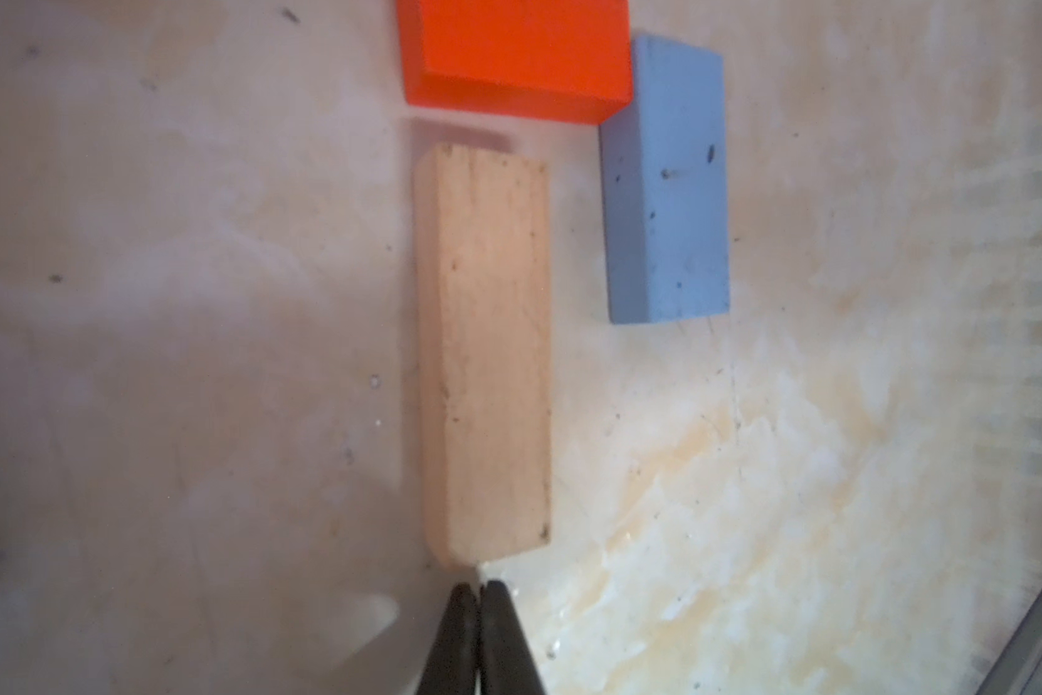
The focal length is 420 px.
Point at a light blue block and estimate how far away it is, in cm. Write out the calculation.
Location: (664, 184)
Edges: (604, 179), (727, 176)
Size in the image = sqrt((727 - 604)^2 + (179 - 176)^2) = 123 px
Real size ≈ 3.1 cm
Distance from the camera = focal length * real size / size in the image = 420 * 3.1 / 123 = 10.6 cm
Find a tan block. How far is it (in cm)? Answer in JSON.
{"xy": [483, 354], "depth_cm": 8.2}
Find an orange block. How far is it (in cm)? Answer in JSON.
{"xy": [516, 54], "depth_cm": 8.2}
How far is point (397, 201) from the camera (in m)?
0.087
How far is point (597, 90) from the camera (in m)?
0.091
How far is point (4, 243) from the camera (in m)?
0.062
